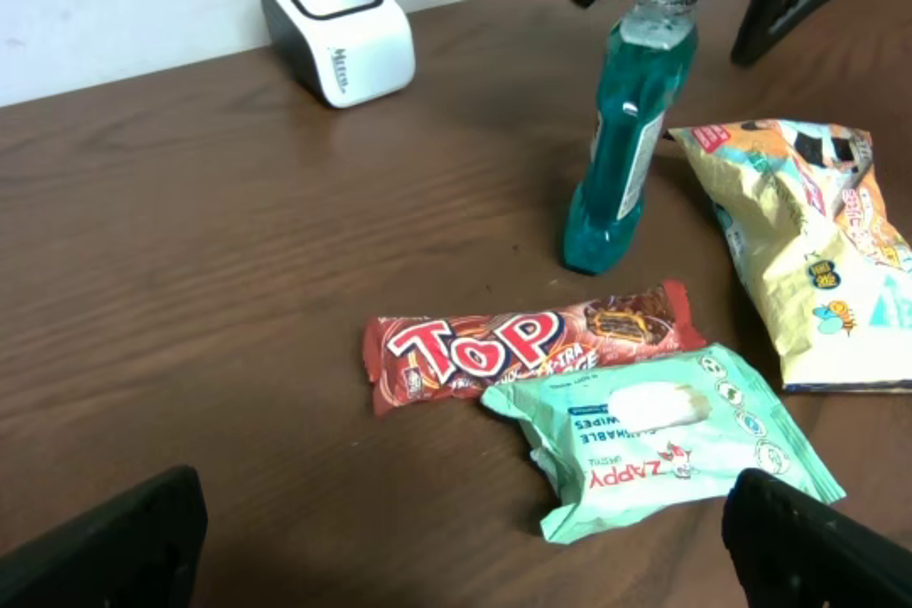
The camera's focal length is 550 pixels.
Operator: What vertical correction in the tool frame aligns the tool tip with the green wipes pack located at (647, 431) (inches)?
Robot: 2.7 in down
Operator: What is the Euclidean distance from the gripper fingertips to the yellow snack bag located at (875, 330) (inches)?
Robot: 9.4 in
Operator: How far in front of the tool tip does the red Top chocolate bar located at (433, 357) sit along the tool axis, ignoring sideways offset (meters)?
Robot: 0.148 m
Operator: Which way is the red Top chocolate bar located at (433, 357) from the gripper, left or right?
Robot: left
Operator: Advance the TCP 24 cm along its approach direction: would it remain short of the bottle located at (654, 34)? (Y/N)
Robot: N
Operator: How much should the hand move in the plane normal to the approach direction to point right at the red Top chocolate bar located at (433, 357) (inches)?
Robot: 0.5 in left / 2.4 in down
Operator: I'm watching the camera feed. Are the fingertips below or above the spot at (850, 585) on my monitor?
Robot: above
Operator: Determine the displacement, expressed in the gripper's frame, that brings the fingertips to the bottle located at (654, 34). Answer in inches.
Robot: 3.3 in right / 2.9 in up / 7.4 in forward
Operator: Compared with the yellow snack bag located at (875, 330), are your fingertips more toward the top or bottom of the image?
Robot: bottom
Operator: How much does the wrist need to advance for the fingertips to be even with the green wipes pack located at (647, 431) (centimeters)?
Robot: 10.2 cm
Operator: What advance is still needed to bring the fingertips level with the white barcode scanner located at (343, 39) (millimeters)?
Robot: 387 mm
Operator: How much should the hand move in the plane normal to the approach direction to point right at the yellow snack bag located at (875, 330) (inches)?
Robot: 7.3 in right / 1.8 in down
